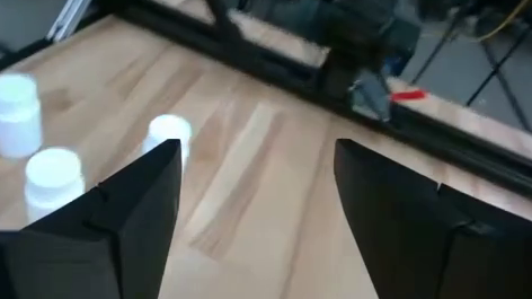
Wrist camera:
To grab the bottle cap near (12, 87), do I steer left or right? Tell me briefly. -> Compared with the jaws, the bottle cap near (12, 87) is off to the left.
If the gripper moves 300 mm in the direction it points, is it still short of the bottle cap near (12, 87), or not? -> no
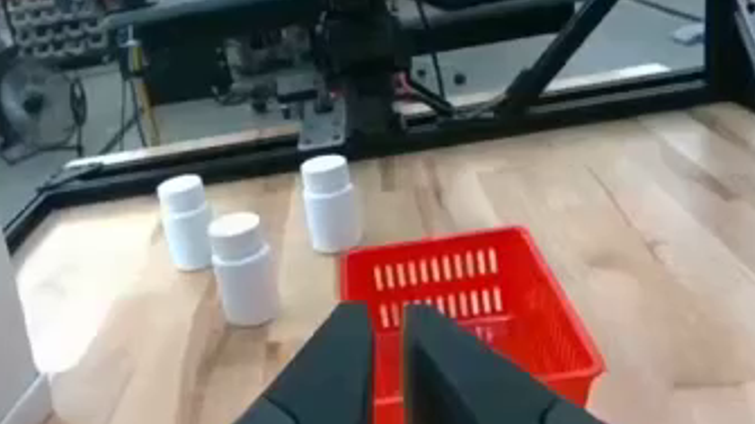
To grab the red basket near (476, 276), do I steer left or right? Tell me briefly. -> Compared with the jaws, the red basket near (476, 276) is off to the right.
If the gripper moves 600 mm in the direction it points, is it still short of the red basket near (476, 276), or not? -> no
